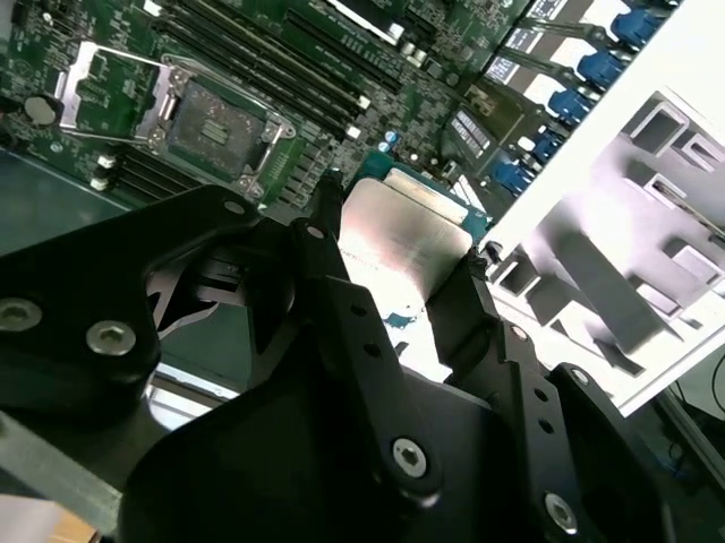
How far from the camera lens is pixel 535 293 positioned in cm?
42.8

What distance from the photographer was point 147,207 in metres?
0.091

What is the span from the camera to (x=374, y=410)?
6.6cm

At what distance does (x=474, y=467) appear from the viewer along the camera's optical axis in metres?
0.074

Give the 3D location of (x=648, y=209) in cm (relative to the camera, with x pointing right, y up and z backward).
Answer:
(24.8, 5.1, -38.4)

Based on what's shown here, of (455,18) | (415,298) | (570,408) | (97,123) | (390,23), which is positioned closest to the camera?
(570,408)

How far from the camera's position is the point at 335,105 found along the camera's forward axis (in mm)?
323

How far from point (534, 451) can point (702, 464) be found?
1474 millimetres

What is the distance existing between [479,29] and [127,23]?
0.774ft

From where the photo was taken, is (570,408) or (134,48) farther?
(134,48)

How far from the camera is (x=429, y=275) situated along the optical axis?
15.1cm

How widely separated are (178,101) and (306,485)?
0.322 metres

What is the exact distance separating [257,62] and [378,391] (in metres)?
0.298

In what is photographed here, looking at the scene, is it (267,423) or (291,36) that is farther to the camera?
(291,36)

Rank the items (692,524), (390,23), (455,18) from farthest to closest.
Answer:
1. (455,18)
2. (390,23)
3. (692,524)

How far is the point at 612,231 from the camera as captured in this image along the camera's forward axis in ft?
1.293

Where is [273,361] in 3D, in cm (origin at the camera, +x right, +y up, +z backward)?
(-1.8, -1.9, -9.3)

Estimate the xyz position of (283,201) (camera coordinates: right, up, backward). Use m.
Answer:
(-0.061, 0.054, -0.360)

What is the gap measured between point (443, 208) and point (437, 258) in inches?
0.73

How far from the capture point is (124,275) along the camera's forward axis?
0.243 feet

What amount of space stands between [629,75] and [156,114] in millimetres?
292

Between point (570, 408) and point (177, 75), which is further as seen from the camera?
point (177, 75)

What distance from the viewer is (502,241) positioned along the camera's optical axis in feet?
0.705
